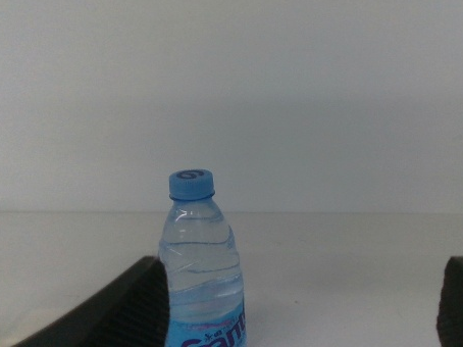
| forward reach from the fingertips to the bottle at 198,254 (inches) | 7.1 |
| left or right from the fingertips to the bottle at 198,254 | left |
